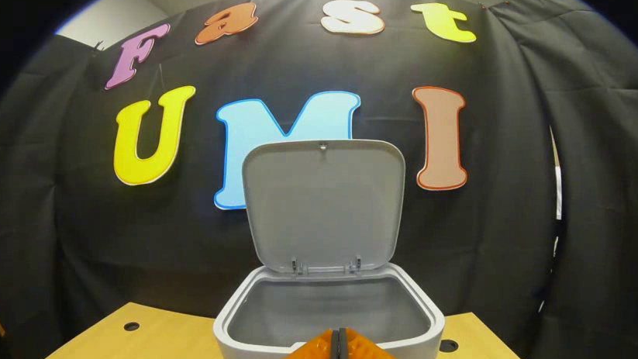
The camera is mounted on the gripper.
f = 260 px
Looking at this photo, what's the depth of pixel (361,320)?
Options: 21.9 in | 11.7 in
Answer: 11.7 in
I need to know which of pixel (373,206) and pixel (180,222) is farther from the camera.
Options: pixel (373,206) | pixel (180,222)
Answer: pixel (180,222)
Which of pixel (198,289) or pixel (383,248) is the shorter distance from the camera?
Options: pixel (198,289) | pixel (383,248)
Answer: pixel (383,248)
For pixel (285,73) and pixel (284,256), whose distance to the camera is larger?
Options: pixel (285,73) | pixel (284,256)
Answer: pixel (285,73)
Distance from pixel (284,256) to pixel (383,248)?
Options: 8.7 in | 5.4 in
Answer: 5.4 in
